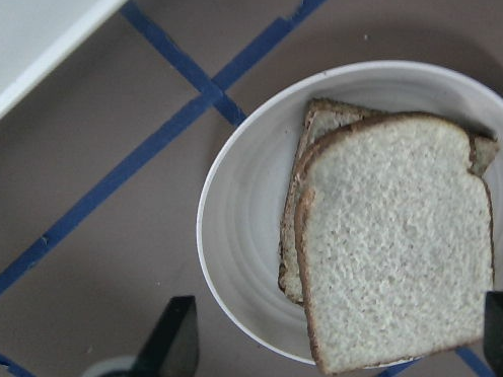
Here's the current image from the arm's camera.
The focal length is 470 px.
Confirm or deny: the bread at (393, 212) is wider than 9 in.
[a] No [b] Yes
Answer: [a]
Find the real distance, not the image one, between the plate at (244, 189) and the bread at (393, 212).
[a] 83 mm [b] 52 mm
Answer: [a]
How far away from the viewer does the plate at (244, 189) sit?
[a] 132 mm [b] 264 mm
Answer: [b]
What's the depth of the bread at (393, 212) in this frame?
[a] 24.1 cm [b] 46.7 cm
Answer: [a]
